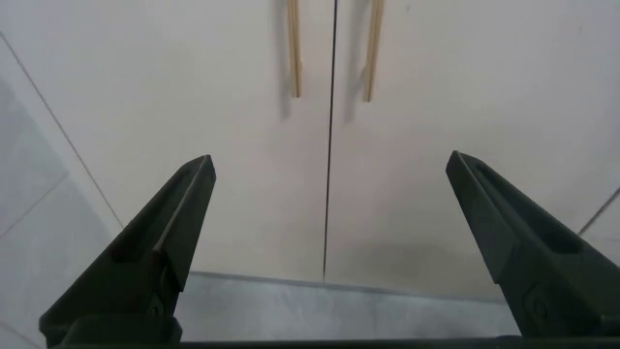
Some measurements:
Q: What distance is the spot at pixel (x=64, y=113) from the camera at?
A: roughly 43.8 cm
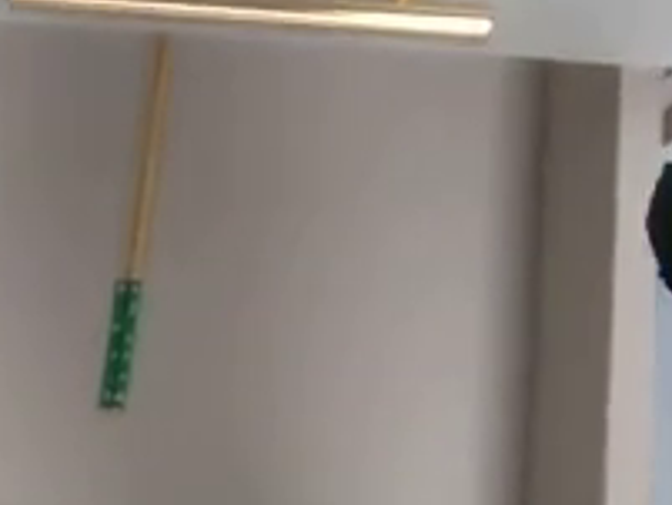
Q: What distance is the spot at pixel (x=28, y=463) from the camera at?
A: roughly 59.7 cm
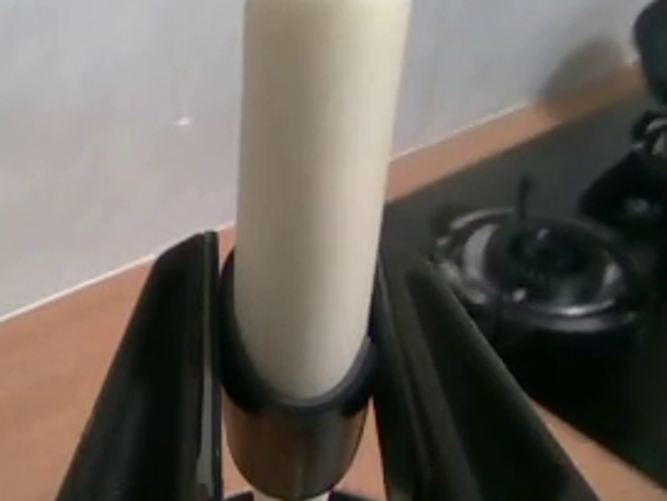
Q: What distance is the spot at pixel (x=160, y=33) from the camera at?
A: roughly 71.4 cm
